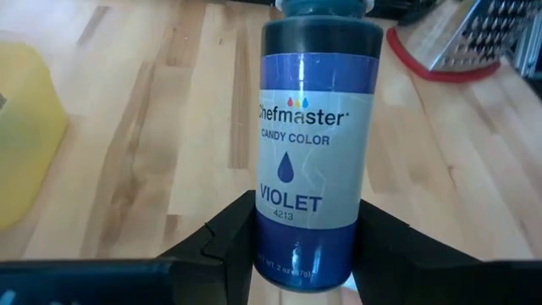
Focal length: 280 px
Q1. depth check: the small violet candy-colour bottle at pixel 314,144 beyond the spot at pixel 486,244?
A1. no

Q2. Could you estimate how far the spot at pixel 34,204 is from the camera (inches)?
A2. Around 8.0 in.

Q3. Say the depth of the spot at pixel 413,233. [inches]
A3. Somewhere near 2.8 in.

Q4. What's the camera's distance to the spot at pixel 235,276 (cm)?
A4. Around 6.8 cm.

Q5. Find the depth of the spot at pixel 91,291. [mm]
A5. The depth is 36 mm.

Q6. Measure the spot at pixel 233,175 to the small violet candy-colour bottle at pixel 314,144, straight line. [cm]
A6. It's about 17.5 cm.

